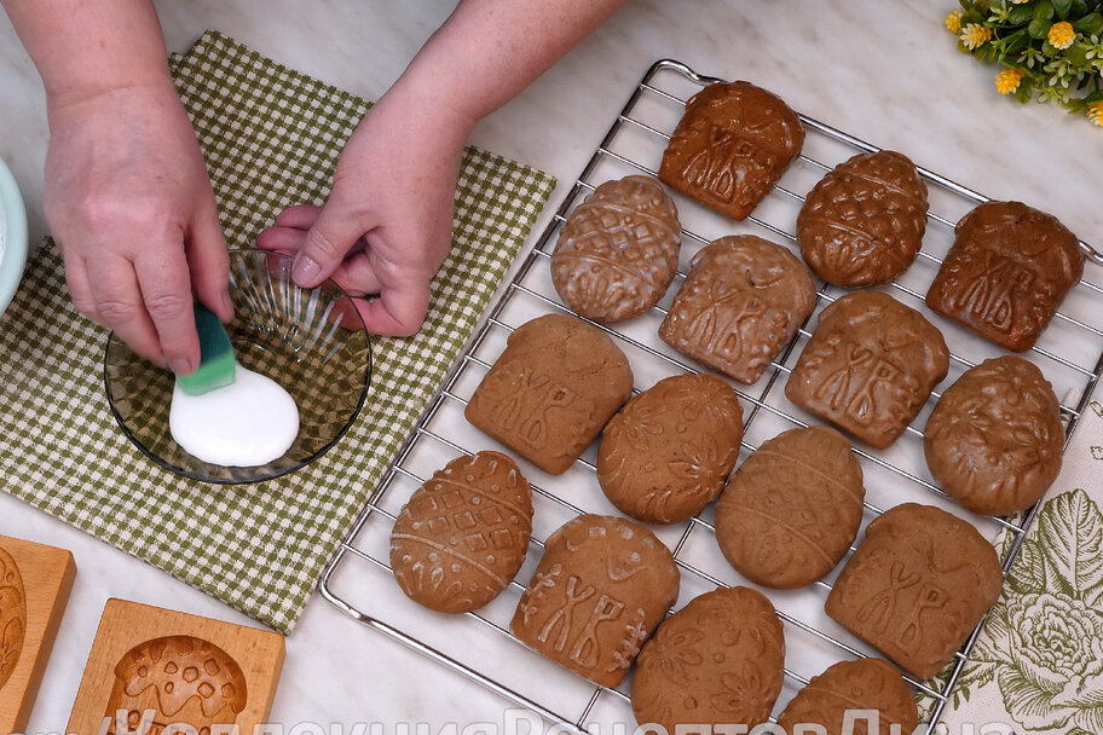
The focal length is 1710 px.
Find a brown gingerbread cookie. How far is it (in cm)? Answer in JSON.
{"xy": [917, 586], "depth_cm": 89.3}
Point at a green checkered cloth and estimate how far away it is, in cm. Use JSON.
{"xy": [74, 420], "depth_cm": 96.0}
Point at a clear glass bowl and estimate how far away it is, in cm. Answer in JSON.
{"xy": [270, 348], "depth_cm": 95.1}
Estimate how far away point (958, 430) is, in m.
0.927
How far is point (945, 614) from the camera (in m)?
0.888
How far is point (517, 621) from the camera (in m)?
0.899
